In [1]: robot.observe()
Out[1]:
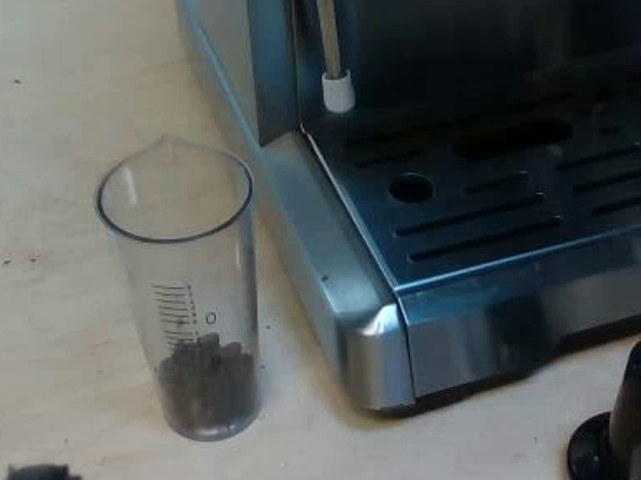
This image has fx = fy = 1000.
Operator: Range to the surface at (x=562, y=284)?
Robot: 0.385m.
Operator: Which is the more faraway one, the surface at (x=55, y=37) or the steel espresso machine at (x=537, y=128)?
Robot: The surface at (x=55, y=37).
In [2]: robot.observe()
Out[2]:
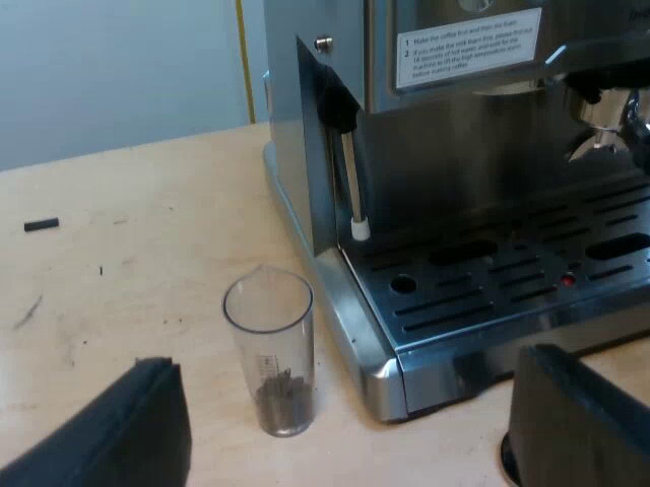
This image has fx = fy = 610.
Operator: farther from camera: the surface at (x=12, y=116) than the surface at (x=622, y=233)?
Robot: Yes.
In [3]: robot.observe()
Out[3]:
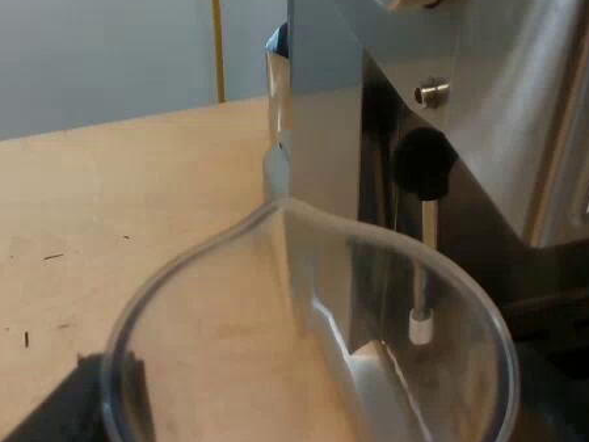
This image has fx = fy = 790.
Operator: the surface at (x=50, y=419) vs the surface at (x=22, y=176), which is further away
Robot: The surface at (x=22, y=176).
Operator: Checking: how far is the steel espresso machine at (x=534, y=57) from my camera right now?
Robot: 0.191m.
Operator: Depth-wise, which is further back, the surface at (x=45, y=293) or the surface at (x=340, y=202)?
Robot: The surface at (x=45, y=293).
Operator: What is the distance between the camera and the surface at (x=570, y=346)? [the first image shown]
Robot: 0.427m.
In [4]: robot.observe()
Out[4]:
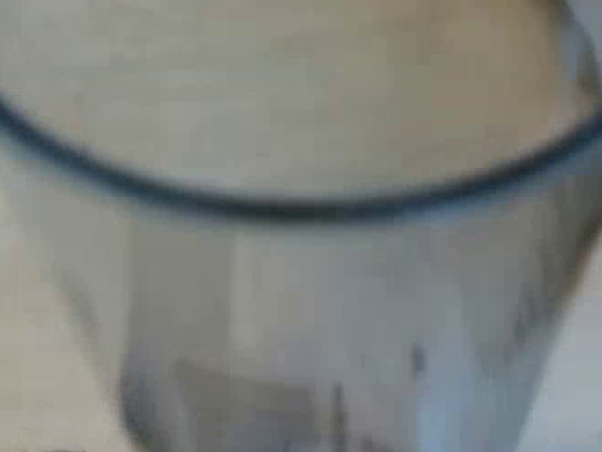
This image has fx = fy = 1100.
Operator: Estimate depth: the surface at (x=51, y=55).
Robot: 0.237m.
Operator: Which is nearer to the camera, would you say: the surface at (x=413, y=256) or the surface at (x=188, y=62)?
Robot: The surface at (x=413, y=256).
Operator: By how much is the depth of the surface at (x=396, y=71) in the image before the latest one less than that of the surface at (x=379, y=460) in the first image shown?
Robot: 0.112m.
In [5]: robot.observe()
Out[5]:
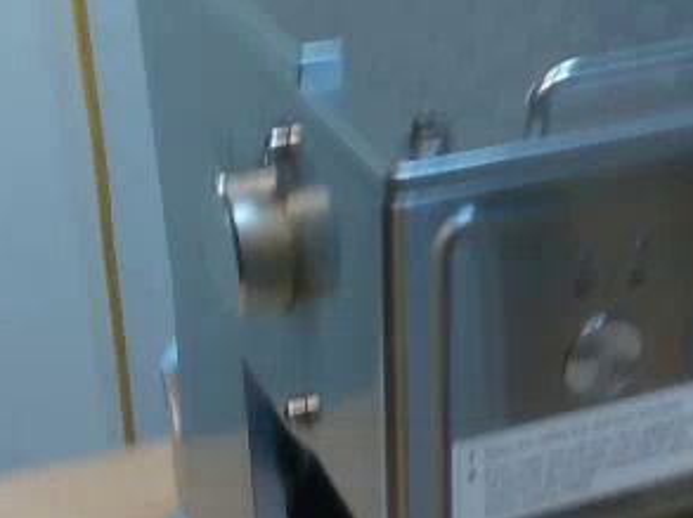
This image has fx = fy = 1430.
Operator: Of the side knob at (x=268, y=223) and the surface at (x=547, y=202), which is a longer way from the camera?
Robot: The side knob at (x=268, y=223).
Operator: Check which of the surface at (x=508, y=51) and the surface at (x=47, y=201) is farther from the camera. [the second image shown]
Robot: The surface at (x=47, y=201).
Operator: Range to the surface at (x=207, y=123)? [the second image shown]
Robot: 1.161m.
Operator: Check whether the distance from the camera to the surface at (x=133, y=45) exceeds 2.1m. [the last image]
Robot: No.
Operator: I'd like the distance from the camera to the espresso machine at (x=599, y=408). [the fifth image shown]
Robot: 0.316m.
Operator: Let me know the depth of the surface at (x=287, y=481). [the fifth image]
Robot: 0.436m.
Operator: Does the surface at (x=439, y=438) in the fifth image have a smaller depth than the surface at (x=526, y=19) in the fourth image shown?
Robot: No.
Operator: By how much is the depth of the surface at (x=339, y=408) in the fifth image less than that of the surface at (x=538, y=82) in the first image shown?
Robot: 0.141m.
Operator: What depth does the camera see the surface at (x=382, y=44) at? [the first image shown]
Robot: 0.440m.
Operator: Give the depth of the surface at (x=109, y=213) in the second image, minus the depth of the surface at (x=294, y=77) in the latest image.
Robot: 0.278m.
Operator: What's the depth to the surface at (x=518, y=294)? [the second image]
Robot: 0.424m.
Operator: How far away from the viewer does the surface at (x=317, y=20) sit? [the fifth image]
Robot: 0.363m.
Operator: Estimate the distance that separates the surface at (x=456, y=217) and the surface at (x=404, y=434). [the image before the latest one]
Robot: 0.046m.
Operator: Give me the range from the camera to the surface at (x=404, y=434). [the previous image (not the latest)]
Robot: 0.177m.
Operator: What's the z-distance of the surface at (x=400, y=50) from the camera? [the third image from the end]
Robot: 0.270m.
